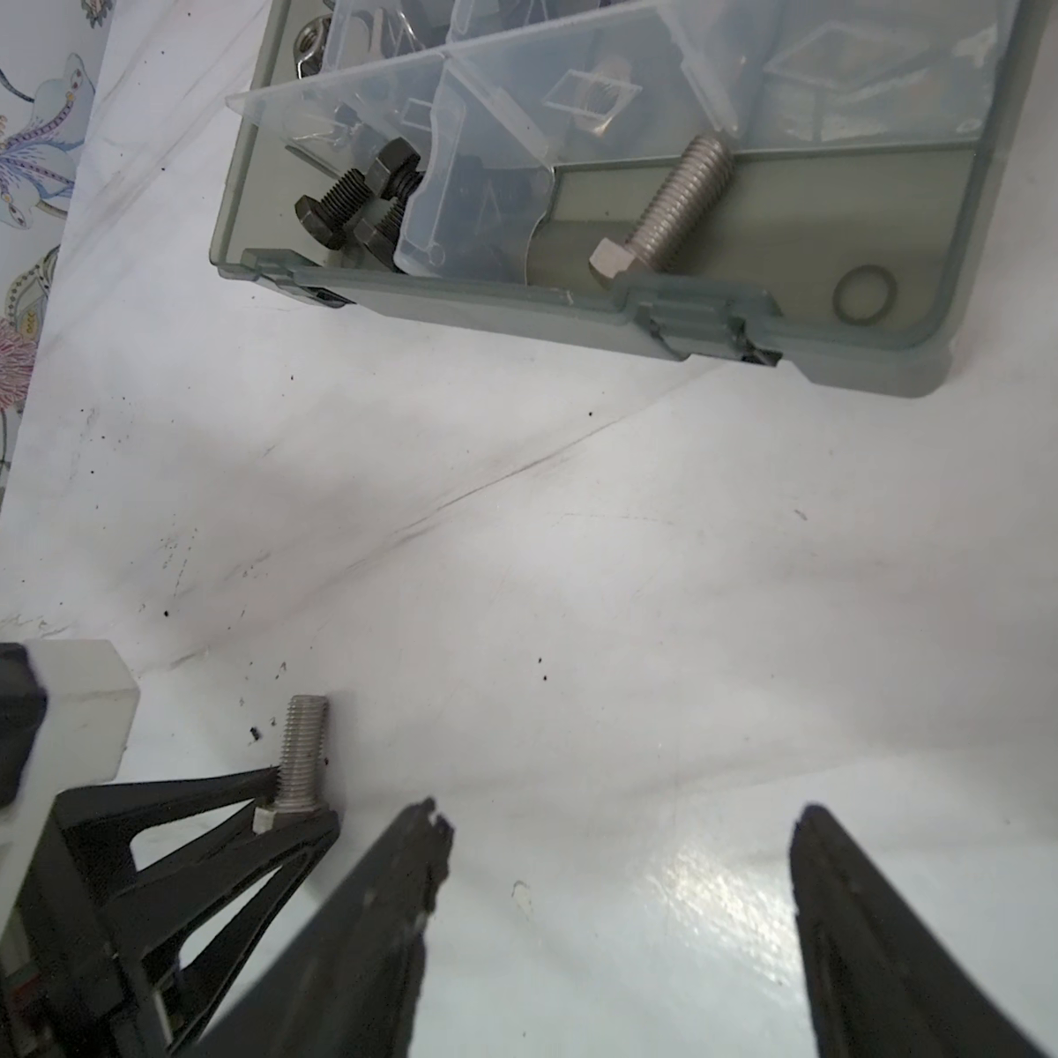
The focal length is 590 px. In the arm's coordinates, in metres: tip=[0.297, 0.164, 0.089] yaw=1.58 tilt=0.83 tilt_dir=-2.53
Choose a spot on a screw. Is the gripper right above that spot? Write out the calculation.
Screw: pixel (696, 182)
Where the gripper would land: (755, 746)
Offset right in the image ≈ -0.004 m
Offset up in the image ≈ 0.149 m
Image right, in the arm's axes = (cos(yaw), sin(yaw)) = (cos(1.58), sin(1.58)) = (-0.009, 1.000)
Image up, in the arm's axes = (-sin(yaw), cos(yaw)) = (-1.000, -0.009)
Move = offset right * image right + offset up * image up = -0.004 * (-0.009, 1.000) + 0.149 * (-1.000, -0.009) = (-0.149, -0.005) m
Target = tip + move = (0.297, 0.164) + (-0.149, -0.005) = (0.148, 0.159) m
Distance to move = sqrt((-0.149)^2 + (-0.005)^2) = 0.149 m
Lined up (within 0.02 m)? 0.149 >= 0.02, so no
